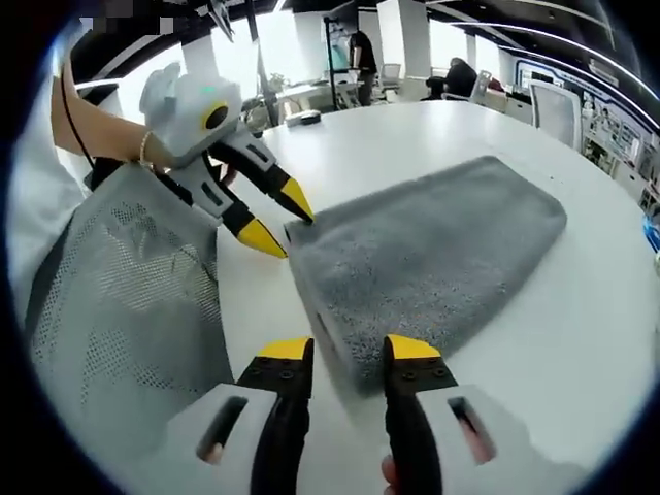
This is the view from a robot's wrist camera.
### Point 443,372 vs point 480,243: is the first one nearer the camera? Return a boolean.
True

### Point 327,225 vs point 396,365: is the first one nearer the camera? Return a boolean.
False

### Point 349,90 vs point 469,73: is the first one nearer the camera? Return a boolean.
False

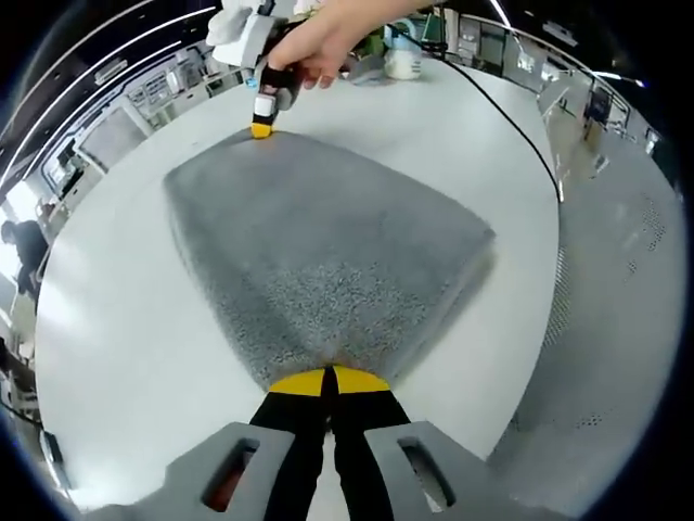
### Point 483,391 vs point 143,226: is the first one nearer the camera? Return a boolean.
True

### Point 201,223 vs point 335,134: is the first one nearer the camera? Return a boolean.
True

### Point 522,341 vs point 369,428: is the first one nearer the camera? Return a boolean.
False

